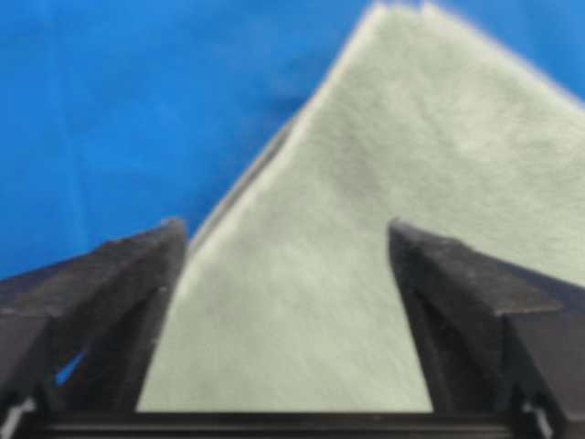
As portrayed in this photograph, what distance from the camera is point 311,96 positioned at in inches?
12.80

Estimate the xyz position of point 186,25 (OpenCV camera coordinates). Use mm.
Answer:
(-57, -115, 350)

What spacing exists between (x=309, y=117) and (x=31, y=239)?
193 mm

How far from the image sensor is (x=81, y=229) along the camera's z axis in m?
0.348

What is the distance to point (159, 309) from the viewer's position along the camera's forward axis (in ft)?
0.474

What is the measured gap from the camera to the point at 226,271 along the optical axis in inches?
10.82

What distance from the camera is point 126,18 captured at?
36.1 cm

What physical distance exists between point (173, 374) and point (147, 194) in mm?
114

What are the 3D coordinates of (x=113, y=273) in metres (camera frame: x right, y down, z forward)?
(-0.034, 0.012, 0.116)

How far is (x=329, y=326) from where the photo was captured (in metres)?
0.265

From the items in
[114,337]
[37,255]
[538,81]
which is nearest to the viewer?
[114,337]

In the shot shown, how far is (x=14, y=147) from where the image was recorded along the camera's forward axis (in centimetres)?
36.5

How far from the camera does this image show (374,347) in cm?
26.0

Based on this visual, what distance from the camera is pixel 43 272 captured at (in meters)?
0.117

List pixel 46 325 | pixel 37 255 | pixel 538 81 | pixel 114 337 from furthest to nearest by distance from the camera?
pixel 37 255 > pixel 538 81 > pixel 114 337 > pixel 46 325

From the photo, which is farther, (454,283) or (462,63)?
(462,63)

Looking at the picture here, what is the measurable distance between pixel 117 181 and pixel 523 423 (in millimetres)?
298

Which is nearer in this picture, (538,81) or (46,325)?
(46,325)

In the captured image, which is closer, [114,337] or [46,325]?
[46,325]

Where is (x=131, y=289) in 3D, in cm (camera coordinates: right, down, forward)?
(-3.2, 1.6, 12.4)

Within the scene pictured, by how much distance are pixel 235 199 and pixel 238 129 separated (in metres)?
0.066

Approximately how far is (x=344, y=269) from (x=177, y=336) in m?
0.085

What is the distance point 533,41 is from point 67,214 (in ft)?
0.919
